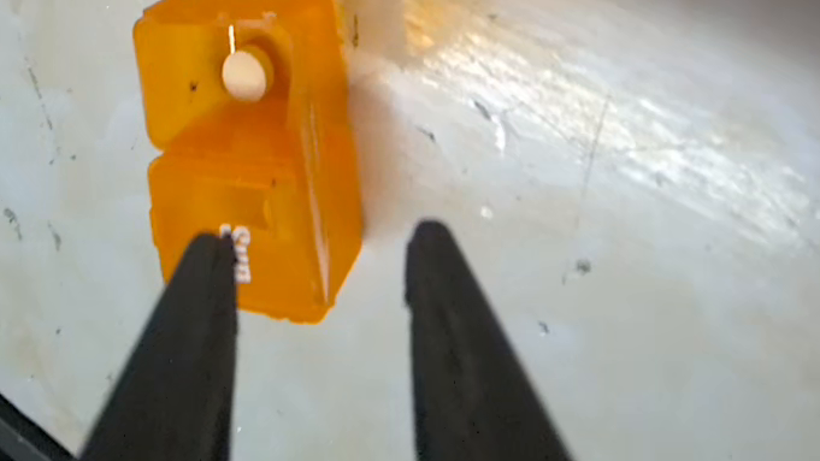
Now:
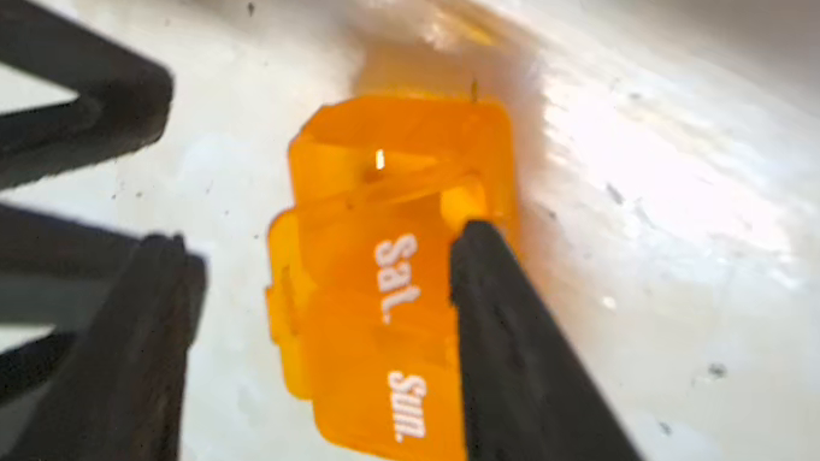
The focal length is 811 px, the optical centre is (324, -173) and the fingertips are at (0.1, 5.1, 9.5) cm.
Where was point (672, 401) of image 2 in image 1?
[546, 299]
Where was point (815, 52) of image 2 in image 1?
out of view
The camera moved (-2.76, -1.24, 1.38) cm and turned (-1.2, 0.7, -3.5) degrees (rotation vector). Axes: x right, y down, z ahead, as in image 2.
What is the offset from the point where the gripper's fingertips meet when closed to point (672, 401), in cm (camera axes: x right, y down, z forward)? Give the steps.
Match in image 1: (546, 299)
Lens distortion: small
Without the rotation = (546, 299) rotated by (1.2, -0.7, 3.5) degrees = (505, 287)
Disparity in x = 505 - 672 = -167 px
Pixels from centre = 505 - 324 = 181 px
Depth = (focal length × move right - pixels from centre × move ahead) / disparity = (811 × (-2.76) - 181 × 1.38) / (-167) = (-2238.36 - 249.78) / (-167) = -2488.14 / (-167) = 14.9 cm
Right of the camera ≈ 6.4 cm
Down from the camera ≈ 9.9 cm
From the fingertips = (right, down, depth) - fingertips = (6.4, 9.9, 14.9) - (0.1, 5.1, 9.5) = (6.3, 4.8, 5.4) cm
If I closed now, would that point be between the fingertips? no
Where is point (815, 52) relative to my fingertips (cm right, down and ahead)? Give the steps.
Match in image 1: out of view, so can't triangulate
Depth ≈ 13.6 cm
Right of the camera ≈ 8.3 cm
Down from the camera ≈ 3.5 cm
From the fingertips = (right, down, depth) - fingertips = (8.3, 3.5, 13.6) - (0.1, 5.1, 9.5) = (8.2, -1.6, 4.1) cm
If I closed now, would that point be between the fingertips? no
